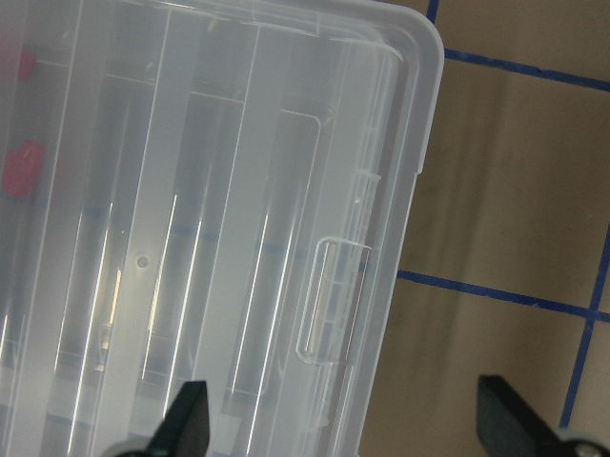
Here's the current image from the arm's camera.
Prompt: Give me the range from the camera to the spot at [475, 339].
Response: 479 mm

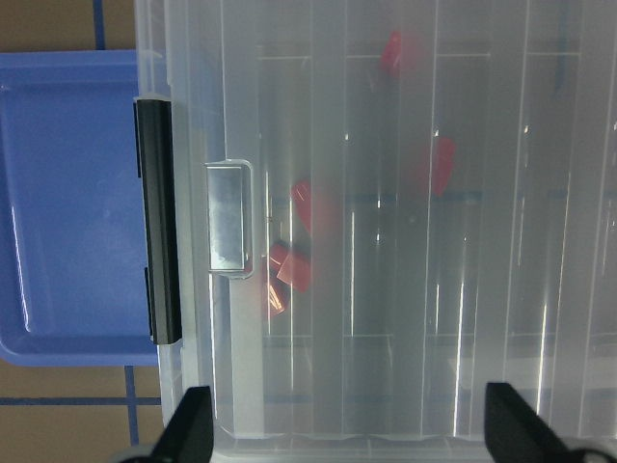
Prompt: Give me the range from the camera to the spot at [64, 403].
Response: 527 mm

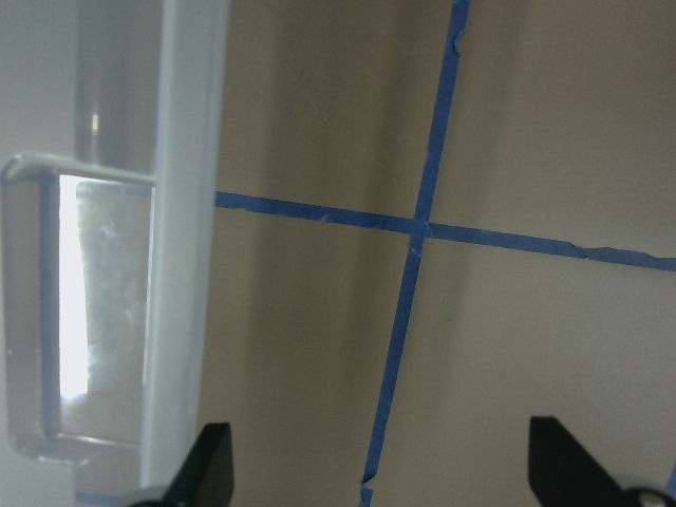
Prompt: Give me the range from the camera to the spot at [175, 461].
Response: 356 mm

